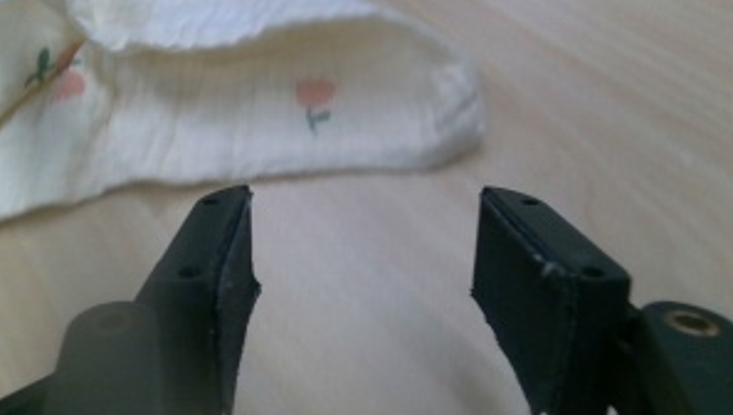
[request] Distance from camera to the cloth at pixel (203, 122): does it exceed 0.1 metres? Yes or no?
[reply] Yes
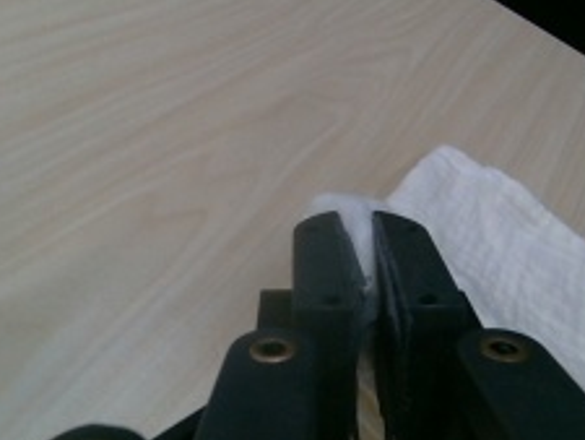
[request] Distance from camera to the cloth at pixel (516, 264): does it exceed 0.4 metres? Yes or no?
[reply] No
